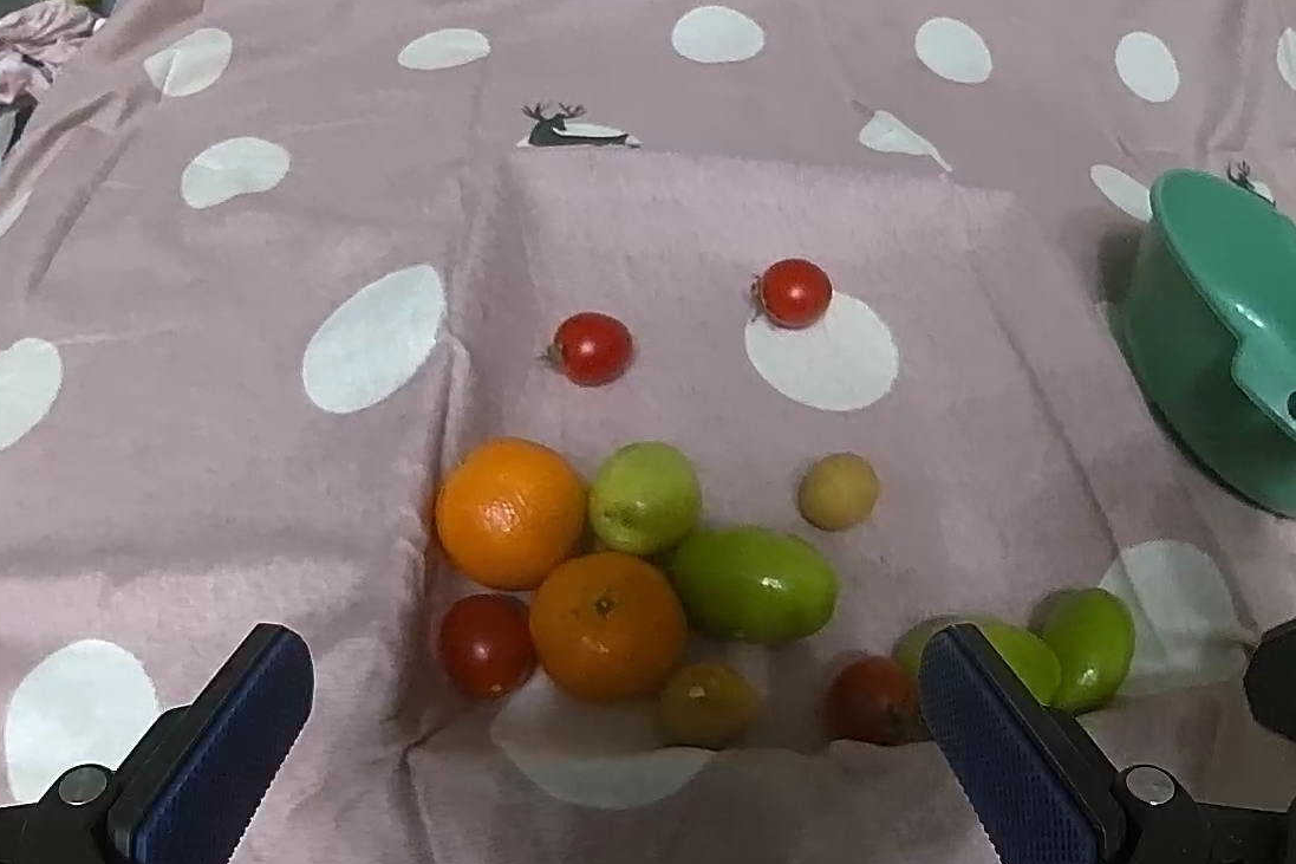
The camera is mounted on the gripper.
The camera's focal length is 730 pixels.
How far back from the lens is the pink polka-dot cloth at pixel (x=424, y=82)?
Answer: 442mm
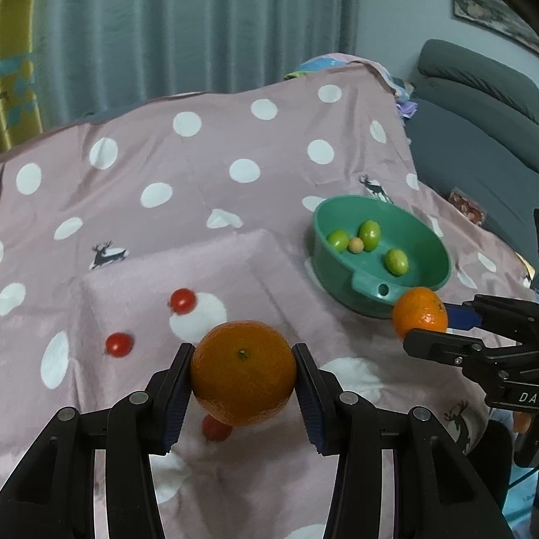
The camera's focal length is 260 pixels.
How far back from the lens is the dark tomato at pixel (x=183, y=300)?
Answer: 291mm
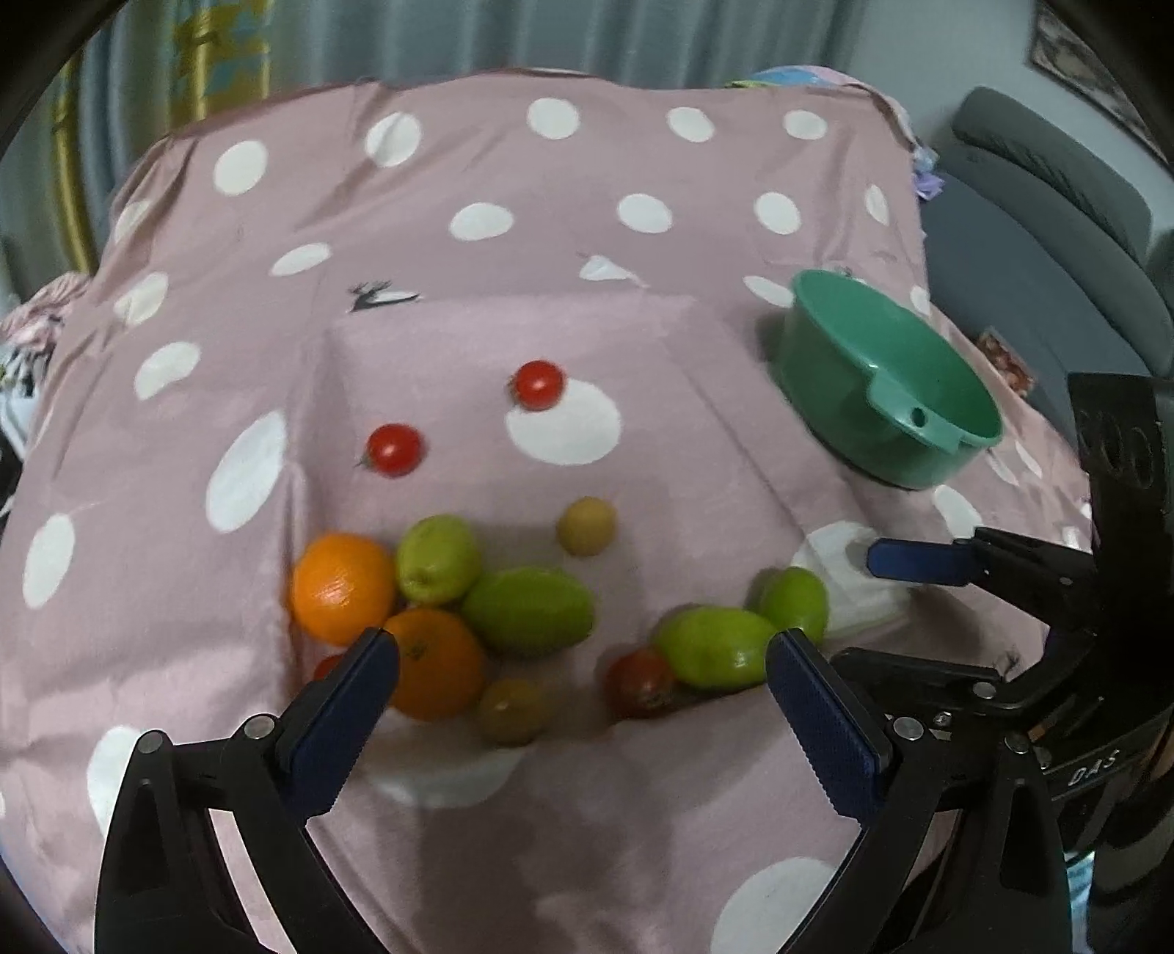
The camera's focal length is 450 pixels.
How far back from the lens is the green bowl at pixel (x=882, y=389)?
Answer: 211mm
